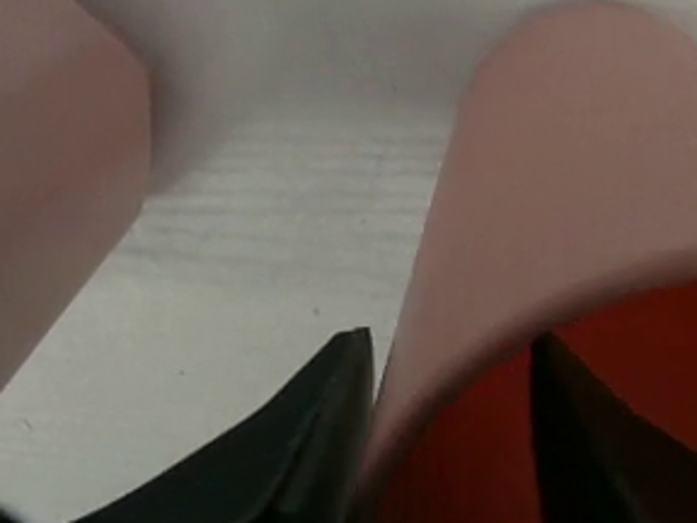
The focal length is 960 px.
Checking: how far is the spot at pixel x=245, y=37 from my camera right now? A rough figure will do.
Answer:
The camera is 0.22 meters from the spot at pixel x=245, y=37.
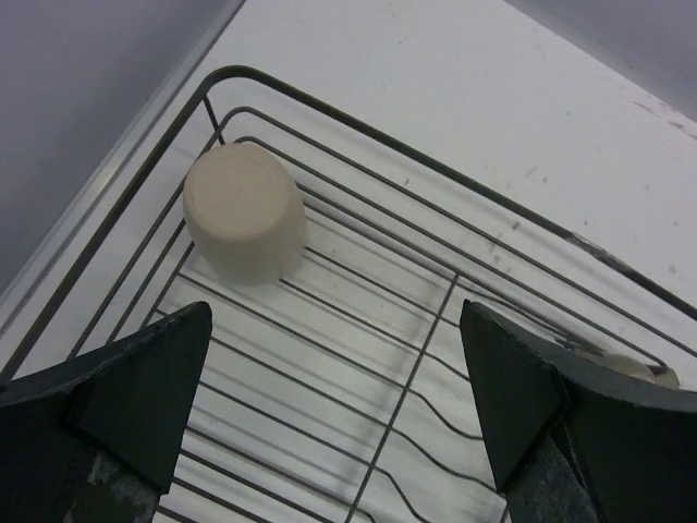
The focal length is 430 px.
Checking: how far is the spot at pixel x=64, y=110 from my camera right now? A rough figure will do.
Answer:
The camera is 0.30 meters from the spot at pixel x=64, y=110.
